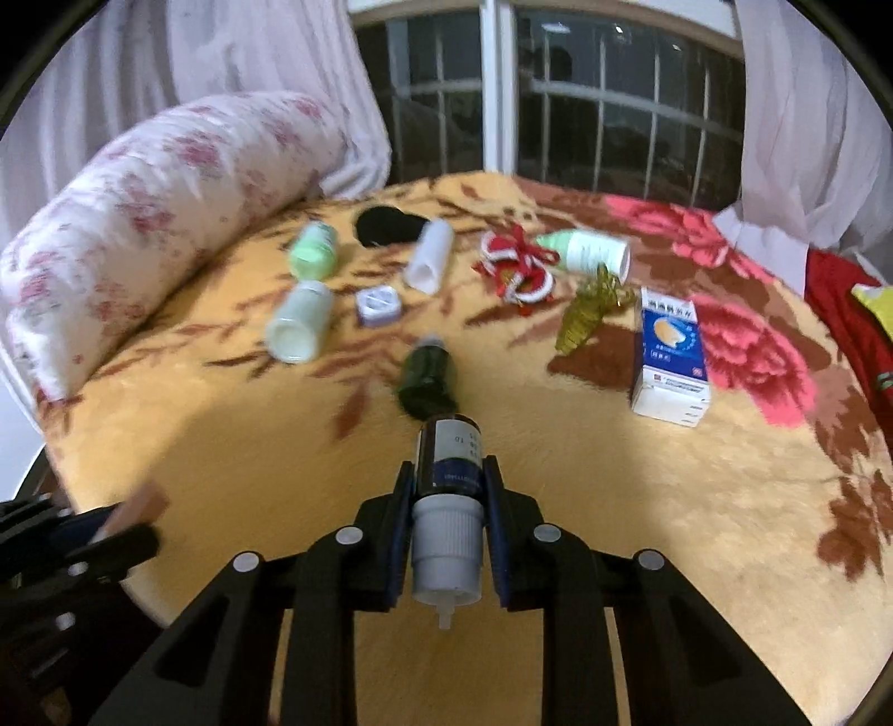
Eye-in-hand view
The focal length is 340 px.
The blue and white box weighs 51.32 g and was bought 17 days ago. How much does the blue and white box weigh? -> 51.32 g
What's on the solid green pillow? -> The pillow isn't green; it's white with pinkish-red flowers.
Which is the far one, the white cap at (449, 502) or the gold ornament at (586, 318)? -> The gold ornament
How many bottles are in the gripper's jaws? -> Just one
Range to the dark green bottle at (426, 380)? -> 0.191 metres
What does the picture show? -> A black gripper holds a small bottle with a white cap above a floral bedspread scattered with bottles, a box and other small items, with a pillow and a window behind.
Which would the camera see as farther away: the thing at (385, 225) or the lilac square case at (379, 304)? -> The thing at (385, 225)
